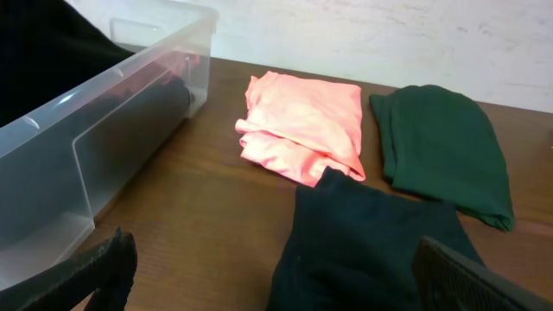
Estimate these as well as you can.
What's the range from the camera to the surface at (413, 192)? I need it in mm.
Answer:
319 mm.
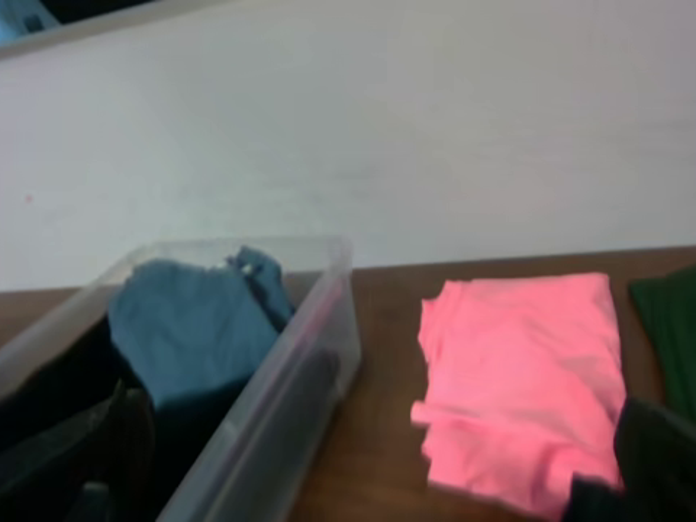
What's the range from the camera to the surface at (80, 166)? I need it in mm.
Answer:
712 mm.
